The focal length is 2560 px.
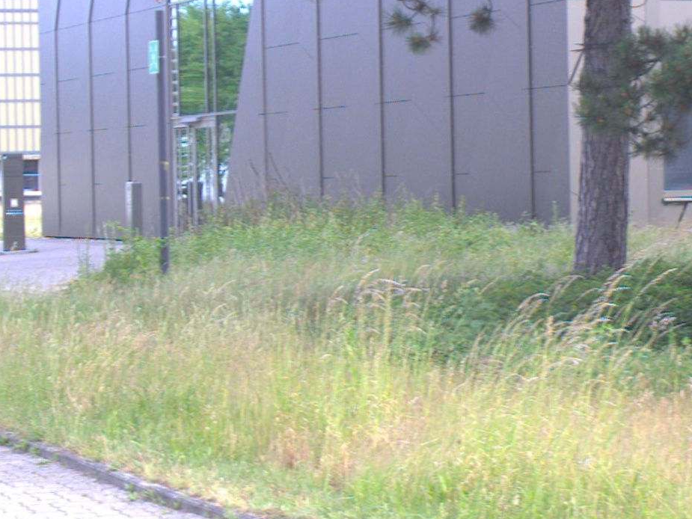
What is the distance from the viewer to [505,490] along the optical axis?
1049 centimetres

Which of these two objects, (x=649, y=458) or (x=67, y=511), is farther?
(x=67, y=511)

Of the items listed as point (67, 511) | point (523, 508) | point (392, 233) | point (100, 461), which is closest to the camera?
point (523, 508)

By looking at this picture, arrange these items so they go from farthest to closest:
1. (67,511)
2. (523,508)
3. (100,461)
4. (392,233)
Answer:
(392,233), (100,461), (67,511), (523,508)

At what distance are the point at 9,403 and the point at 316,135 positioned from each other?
3089cm

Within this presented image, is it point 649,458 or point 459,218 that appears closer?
point 649,458

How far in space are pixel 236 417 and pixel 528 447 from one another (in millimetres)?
2966

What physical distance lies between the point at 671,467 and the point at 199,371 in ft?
18.8

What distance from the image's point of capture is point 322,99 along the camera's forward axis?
45908 mm

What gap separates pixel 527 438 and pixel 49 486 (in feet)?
9.10

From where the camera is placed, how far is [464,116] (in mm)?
40518

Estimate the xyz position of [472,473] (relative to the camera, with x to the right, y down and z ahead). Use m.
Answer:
(0.53, 0.89, 10.75)

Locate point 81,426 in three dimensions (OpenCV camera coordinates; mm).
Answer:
(-1433, 899, 13856)

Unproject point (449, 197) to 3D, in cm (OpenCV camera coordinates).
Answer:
(149, -90, 3715)

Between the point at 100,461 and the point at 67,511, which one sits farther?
the point at 100,461

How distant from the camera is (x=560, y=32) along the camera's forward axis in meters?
37.6

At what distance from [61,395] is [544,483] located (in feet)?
17.9

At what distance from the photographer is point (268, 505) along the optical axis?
11134 millimetres

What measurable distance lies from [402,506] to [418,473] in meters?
0.40

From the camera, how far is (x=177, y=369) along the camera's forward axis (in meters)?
16.5

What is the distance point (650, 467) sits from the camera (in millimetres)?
10610

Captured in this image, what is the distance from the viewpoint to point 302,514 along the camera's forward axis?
35.7 feet

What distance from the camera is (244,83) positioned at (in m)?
50.7
